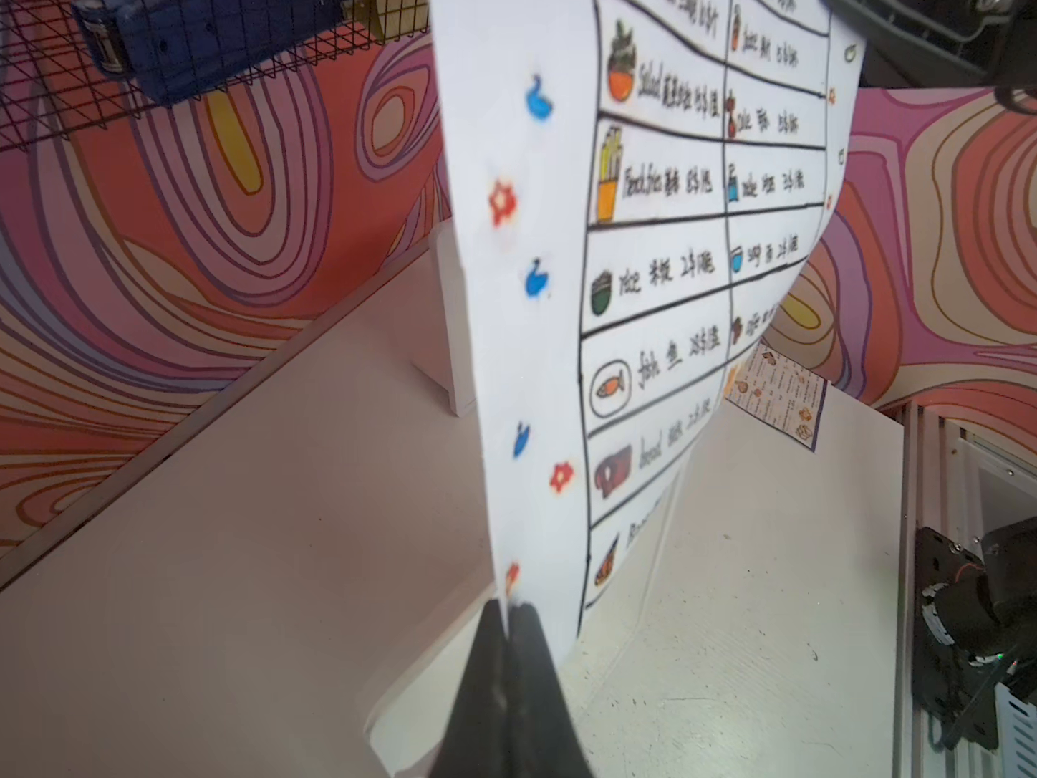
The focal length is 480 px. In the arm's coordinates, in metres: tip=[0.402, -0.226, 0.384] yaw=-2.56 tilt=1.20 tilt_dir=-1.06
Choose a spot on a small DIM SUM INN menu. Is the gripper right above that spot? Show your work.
Small DIM SUM INN menu: pixel (651, 65)
Going straight down, the gripper lands at: (421, 765)
Gap right in the picture ≈ 0.019 m
Gap up in the picture ≈ 0.086 m
Picture right, in the arm's axes = (cos(yaw), sin(yaw)) = (cos(-2.56), sin(-2.56)) = (-0.836, -0.549)
Picture up, in the arm's axes = (-sin(yaw), cos(yaw)) = (0.549, -0.836)
Move = gap right × picture right + gap up × picture up = 0.019 × (-0.836, -0.549) + 0.086 × (0.549, -0.836) = (0.031, -0.082) m
Target = tip + move = (0.402, -0.226) + (0.031, -0.082) = (0.433, -0.308) m
Distance to move = √(0.031² + (-0.082)²) = 0.088 m
Lined up (within 0.02 m)? 0.088 ≥ 0.02, so no
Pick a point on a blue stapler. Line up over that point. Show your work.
Blue stapler: pixel (221, 5)
Going straight down, the gripper lands at: (421, 765)
Gap right in the picture ≈ -0.125 m
Gap up in the picture ≈ 0.214 m
Picture right, in the arm's axes = (cos(yaw), sin(yaw)) = (cos(-2.56), sin(-2.56)) = (-0.836, -0.549)
Picture up, in the arm's axes = (-sin(yaw), cos(yaw)) = (0.549, -0.836)
Move = gap right × picture right + gap up × picture up = -0.125 × (-0.836, -0.549) + 0.214 × (0.549, -0.836) = (0.222, -0.110) m
Target = tip + move = (0.402, -0.226) + (0.222, -0.110) = (0.624, -0.336) m
Distance to move = √(0.222² + (-0.110)²) = 0.248 m
Lined up already (within 0.02 m)? 0.248 ≥ 0.02, so no
